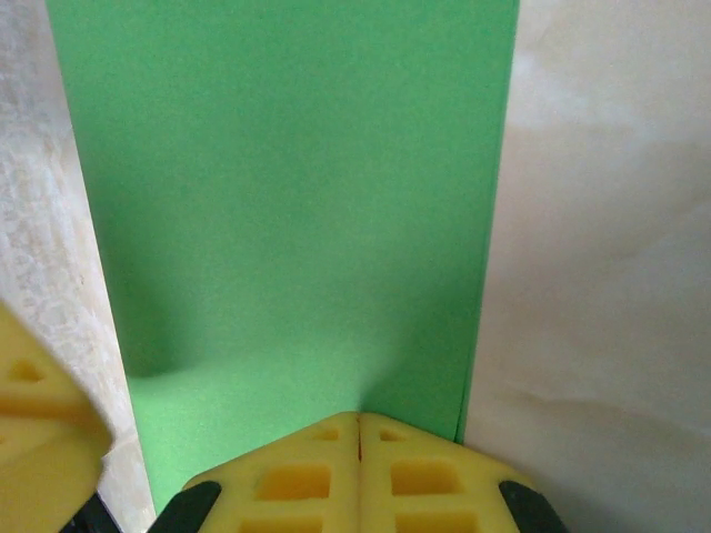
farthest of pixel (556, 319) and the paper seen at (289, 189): the paper seen at (289, 189)
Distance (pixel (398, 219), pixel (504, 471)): 4 centimetres
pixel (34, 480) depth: 7 centimetres
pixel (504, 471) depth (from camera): 7 centimetres
